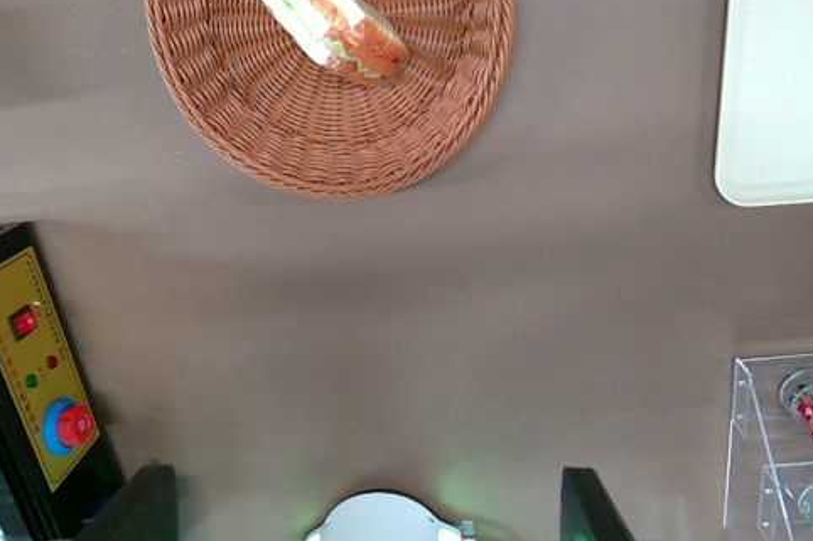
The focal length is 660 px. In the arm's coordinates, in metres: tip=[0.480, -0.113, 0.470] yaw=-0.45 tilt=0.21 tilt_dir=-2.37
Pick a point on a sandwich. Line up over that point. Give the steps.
Sandwich: pixel (323, 5)
Spot straight below the gripper: (440, 154)
Error right in the image ~ -0.080 m
Error up in the image ~ 0.118 m
Image right, in the arm's axes = (cos(yaw), sin(yaw)) = (cos(-0.45), sin(-0.45)) = (0.900, -0.435)
Image up, in the arm's axes = (-sin(yaw), cos(yaw)) = (0.435, 0.900)
Move = error right * image right + error up * image up = -0.080 * (0.900, -0.435) + 0.118 * (0.435, 0.900) = (-0.021, 0.141) m
New position = tip + move = (0.480, -0.113) + (-0.021, 0.141) = (0.459, 0.028) m
Distance to move = sqrt((-0.021)**2 + 0.141**2) = 0.143 m
Lined up before the move (within 0.02 m)? 0.143 >= 0.02, so no
